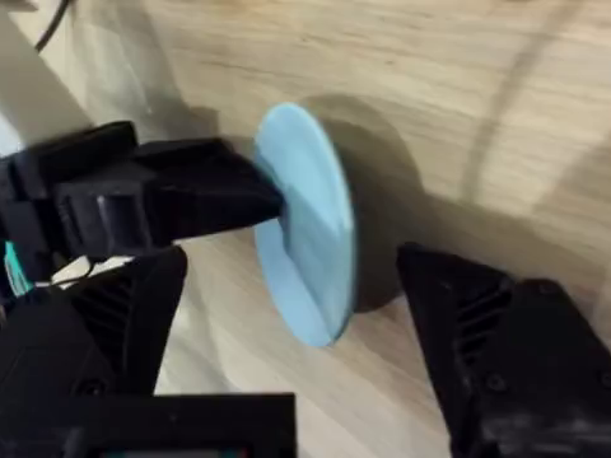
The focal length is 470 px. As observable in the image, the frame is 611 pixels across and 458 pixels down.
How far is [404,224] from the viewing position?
0.691ft

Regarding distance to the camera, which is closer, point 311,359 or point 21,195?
point 21,195

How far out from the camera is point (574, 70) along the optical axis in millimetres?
151

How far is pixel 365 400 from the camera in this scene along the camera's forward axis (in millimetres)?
261

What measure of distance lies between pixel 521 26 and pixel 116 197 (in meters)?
0.17

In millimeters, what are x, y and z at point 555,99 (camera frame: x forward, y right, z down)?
(157, 83, -43)

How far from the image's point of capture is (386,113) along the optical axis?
201mm

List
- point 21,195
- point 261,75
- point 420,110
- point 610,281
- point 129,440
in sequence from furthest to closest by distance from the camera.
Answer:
point 261,75
point 21,195
point 420,110
point 610,281
point 129,440

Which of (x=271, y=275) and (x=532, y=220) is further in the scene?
(x=271, y=275)

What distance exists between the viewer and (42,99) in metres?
0.25

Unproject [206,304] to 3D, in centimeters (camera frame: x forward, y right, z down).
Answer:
(35.0, -7.5, 5.7)

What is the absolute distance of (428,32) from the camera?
0.18 m

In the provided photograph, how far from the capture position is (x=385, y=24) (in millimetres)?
190

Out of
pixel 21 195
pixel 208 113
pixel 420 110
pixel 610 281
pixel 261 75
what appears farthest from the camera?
pixel 208 113

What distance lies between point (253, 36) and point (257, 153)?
60 millimetres

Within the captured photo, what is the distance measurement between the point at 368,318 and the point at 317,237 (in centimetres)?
6.1

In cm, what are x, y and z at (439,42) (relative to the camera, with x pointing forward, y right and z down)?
(17.7, 5.1, -7.1)

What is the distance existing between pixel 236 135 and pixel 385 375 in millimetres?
157

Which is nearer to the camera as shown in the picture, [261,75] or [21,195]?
[21,195]

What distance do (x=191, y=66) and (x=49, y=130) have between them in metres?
0.09

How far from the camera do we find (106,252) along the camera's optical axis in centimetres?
22.2

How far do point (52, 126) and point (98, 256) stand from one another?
7.8cm

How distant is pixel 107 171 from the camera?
0.735 ft
